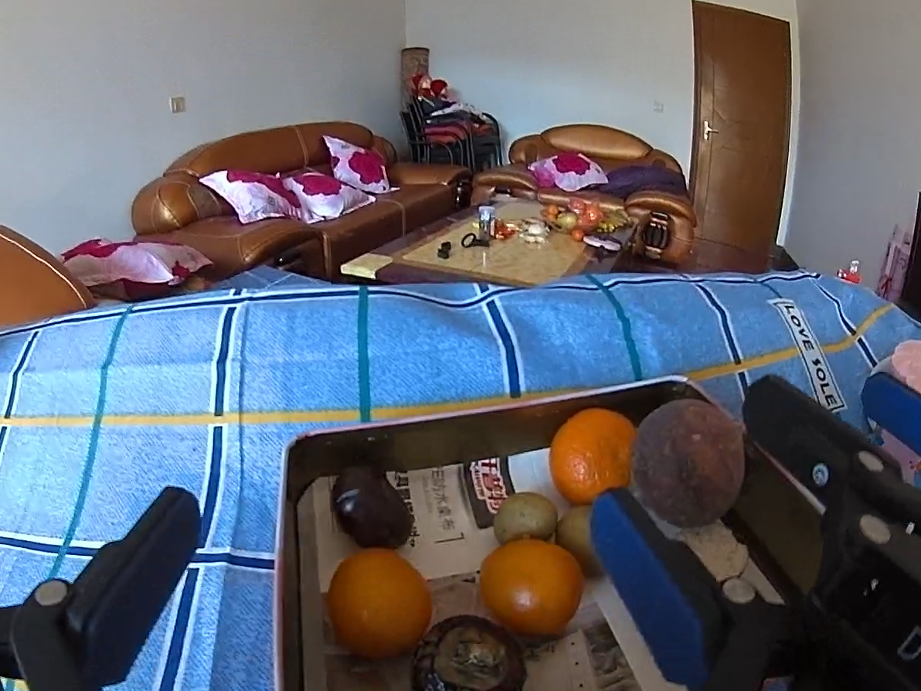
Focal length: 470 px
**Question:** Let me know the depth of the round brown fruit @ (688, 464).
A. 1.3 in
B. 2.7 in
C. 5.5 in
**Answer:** C

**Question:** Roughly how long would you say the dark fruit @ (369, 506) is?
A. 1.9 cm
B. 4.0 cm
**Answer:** B

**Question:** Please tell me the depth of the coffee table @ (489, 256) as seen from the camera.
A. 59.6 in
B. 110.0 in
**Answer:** A

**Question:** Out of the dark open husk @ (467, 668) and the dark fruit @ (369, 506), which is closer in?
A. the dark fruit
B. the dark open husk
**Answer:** B

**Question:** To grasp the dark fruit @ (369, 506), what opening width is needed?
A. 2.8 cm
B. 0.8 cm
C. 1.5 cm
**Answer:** A

